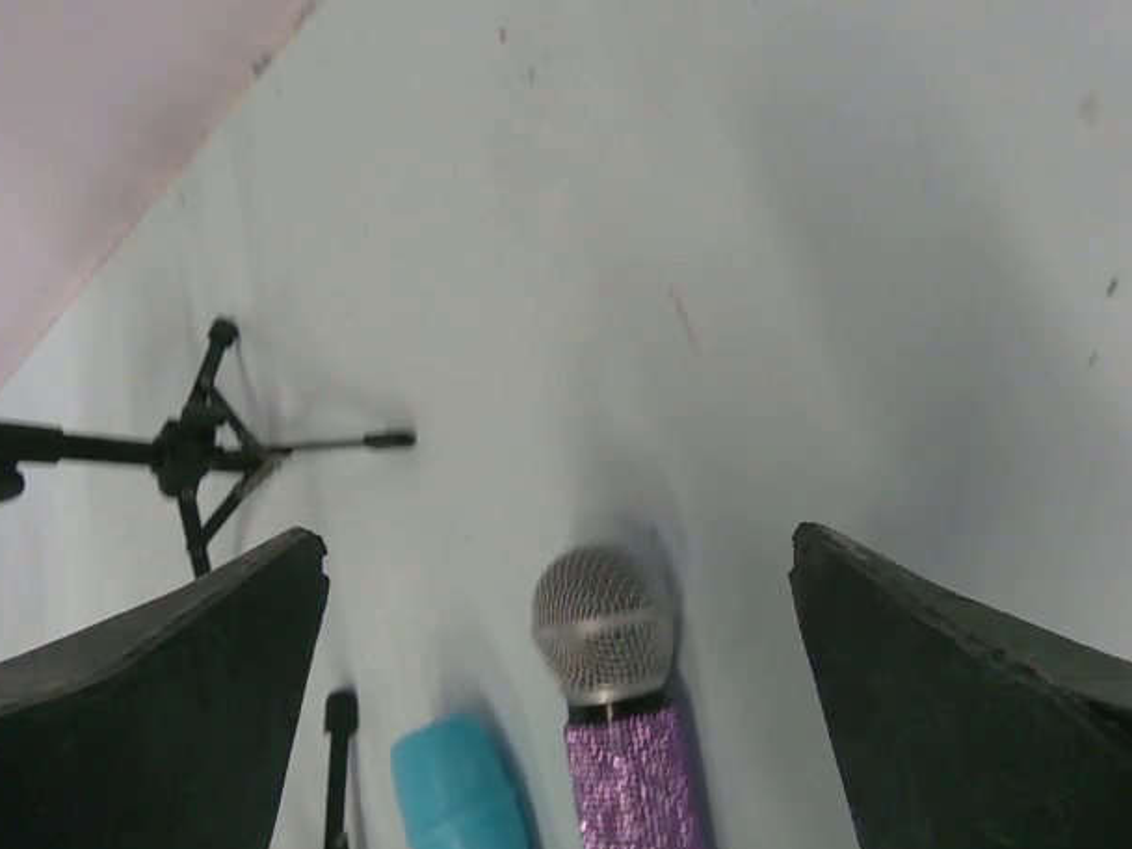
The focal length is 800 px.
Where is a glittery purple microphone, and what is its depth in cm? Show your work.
Position in the image: (601, 604)
Endpoints: (566, 730), (680, 714)
Size in the image = √((680 − 566)² + (730 − 714)²) = 115 px
Actual size ≈ 3.9 cm
Distance = focal length × actual size / size in the image = 800 × 3.9 / 115 = 27.1 cm
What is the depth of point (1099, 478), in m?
0.217
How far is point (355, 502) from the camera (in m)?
0.416
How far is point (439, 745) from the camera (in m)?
0.313
